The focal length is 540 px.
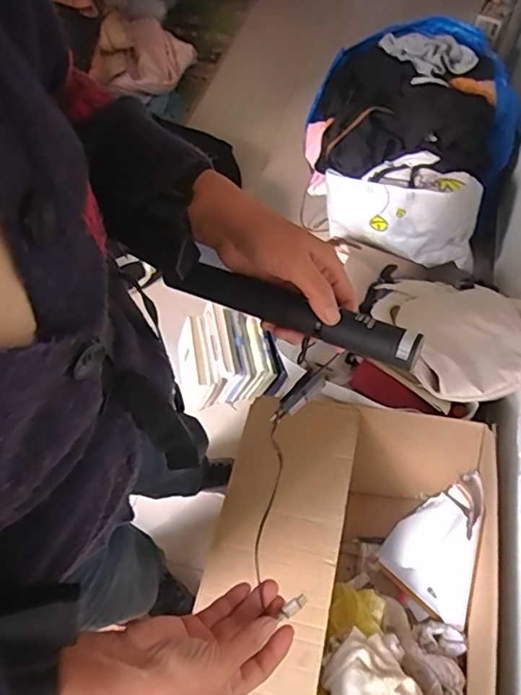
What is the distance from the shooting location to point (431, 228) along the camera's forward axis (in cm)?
140.5

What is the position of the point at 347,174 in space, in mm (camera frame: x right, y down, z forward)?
(240, -477, 1482)

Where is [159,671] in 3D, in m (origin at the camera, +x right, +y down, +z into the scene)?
(-0.068, 0.218, 0.362)

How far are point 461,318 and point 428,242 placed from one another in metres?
0.37

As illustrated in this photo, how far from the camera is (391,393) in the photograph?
1.23 meters

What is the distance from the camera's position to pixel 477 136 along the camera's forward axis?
1.42 m

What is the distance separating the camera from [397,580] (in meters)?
1.18

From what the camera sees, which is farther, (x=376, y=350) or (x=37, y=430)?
(x=376, y=350)

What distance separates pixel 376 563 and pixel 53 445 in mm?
1084

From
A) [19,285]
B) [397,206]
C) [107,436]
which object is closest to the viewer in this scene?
[19,285]

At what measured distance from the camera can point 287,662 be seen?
0.92 metres

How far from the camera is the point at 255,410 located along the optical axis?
1.22 m

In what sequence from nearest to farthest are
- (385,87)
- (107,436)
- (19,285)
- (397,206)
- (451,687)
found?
(19,285) → (107,436) → (451,687) → (397,206) → (385,87)

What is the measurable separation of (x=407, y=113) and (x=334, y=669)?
1.34 m

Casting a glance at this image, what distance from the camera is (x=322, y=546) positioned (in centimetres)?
106.0

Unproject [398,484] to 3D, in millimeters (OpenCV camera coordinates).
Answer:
(325, 321, 1262)

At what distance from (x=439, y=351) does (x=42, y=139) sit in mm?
932

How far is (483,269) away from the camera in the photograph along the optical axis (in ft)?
5.46

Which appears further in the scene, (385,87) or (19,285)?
(385,87)

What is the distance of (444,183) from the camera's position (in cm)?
137.2

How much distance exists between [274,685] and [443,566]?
1.510ft

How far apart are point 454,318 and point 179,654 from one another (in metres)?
0.93

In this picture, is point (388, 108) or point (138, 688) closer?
point (138, 688)
